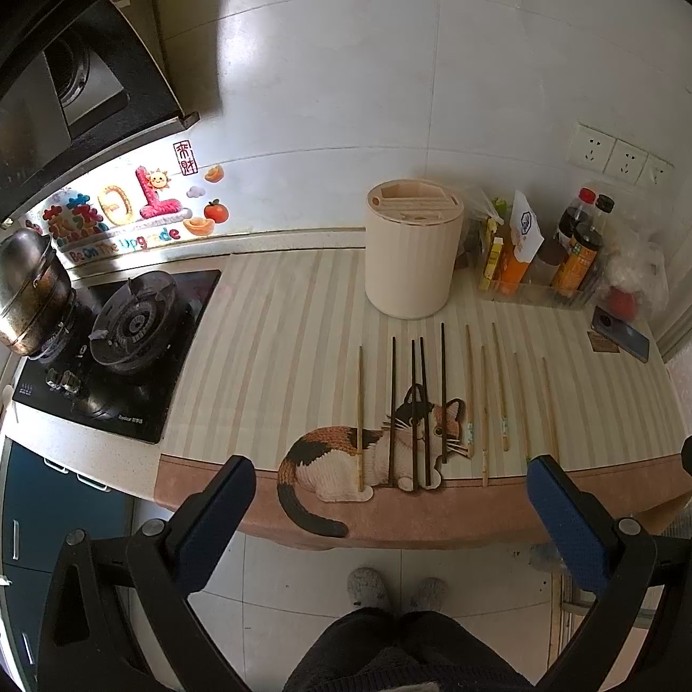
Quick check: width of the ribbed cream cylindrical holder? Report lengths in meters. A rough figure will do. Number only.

0.13

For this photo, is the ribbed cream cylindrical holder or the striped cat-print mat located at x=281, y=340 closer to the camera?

ribbed cream cylindrical holder

